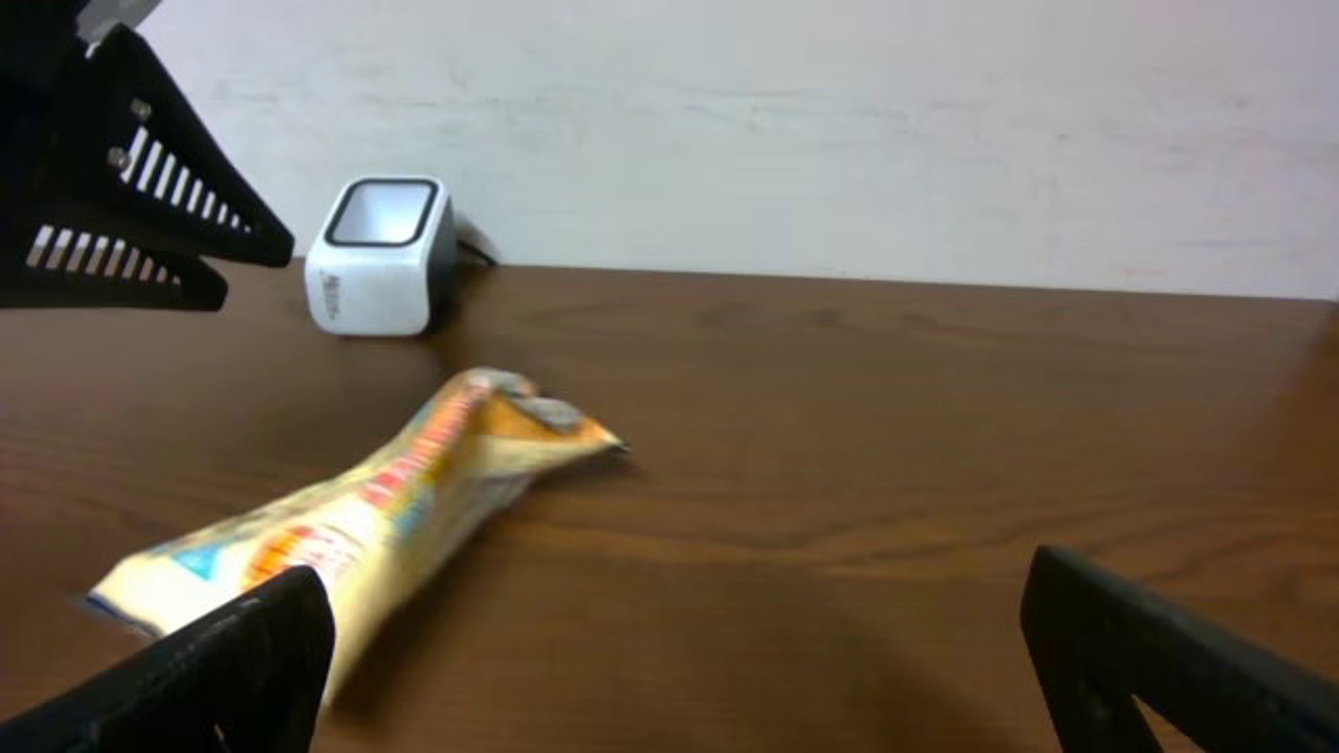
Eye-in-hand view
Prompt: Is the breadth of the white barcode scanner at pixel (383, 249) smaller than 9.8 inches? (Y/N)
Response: Y

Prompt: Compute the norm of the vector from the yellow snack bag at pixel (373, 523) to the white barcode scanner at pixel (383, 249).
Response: Approximately 11 inches.

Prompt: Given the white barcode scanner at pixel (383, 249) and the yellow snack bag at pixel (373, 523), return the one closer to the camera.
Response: It looks like the yellow snack bag is nearer.

